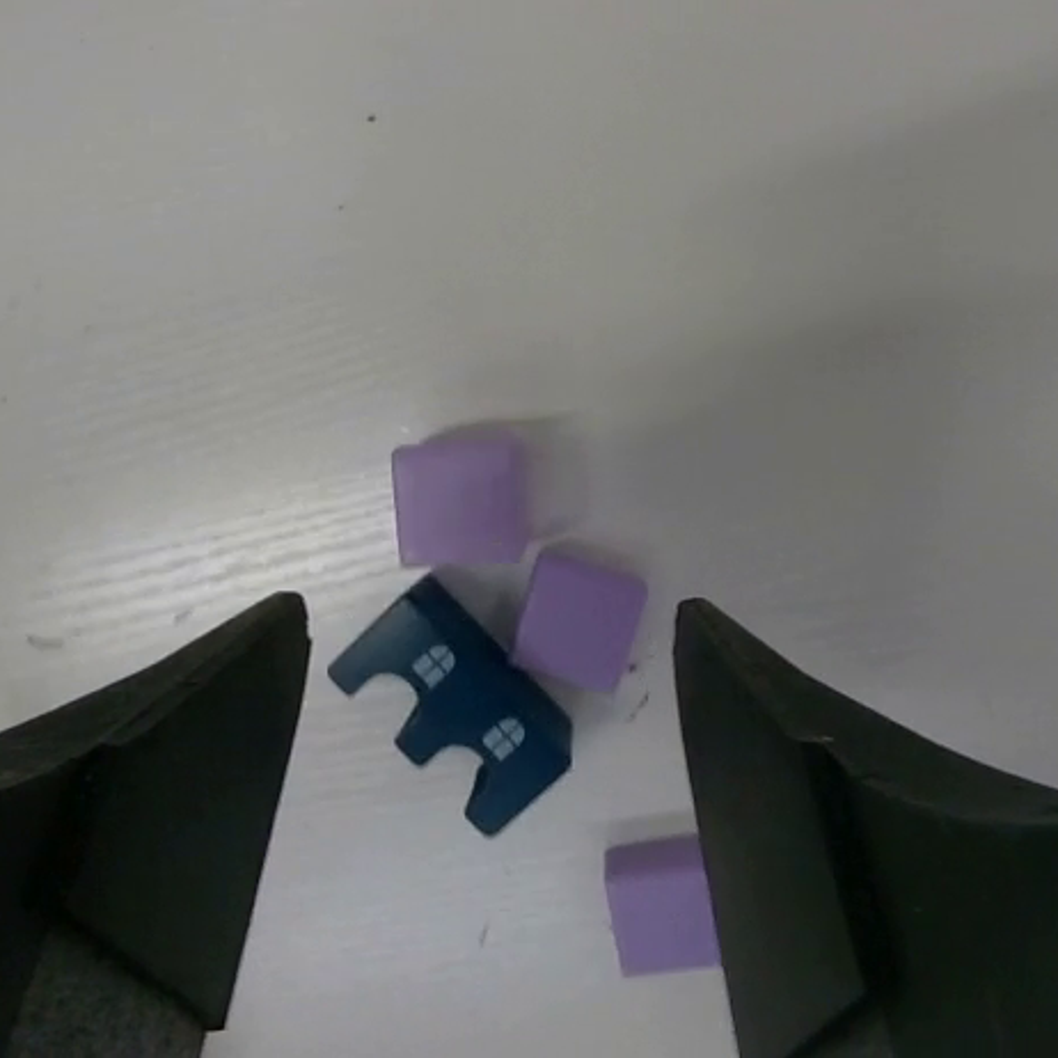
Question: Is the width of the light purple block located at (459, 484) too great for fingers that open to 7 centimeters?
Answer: no

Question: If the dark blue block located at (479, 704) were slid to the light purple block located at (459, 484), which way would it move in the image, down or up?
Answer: up

